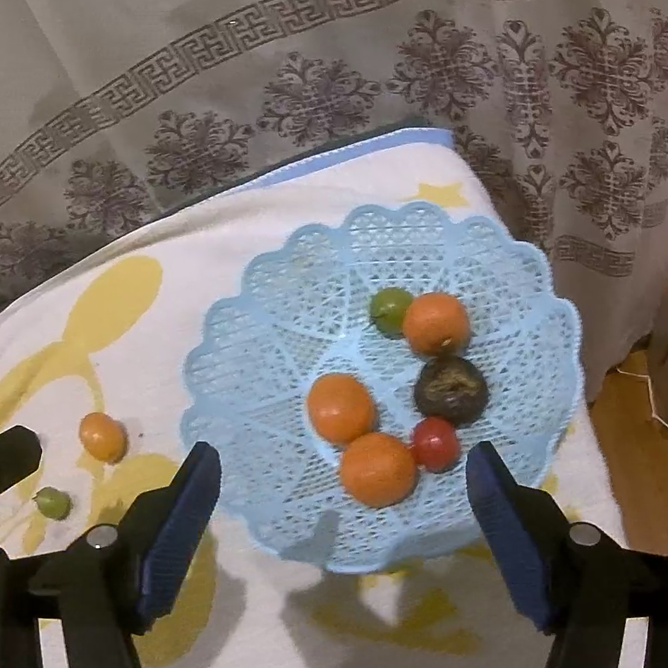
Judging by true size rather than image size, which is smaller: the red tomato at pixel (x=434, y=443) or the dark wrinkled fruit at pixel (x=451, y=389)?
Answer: red tomato
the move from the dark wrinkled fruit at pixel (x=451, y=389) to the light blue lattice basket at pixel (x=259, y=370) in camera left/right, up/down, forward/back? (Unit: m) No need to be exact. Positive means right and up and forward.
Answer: -0.11, +0.01, +0.05
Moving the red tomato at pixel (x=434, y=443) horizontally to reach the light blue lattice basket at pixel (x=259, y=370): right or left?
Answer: left
